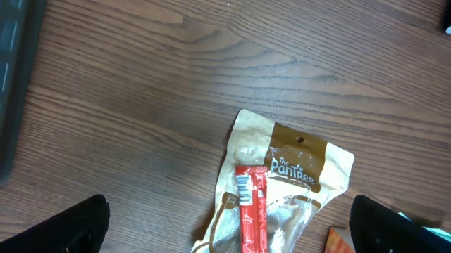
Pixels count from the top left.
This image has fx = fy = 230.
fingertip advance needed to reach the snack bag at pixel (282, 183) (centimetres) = 12.4
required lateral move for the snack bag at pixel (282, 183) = right
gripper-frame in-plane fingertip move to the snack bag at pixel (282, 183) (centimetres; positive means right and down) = 6.1, 9.1
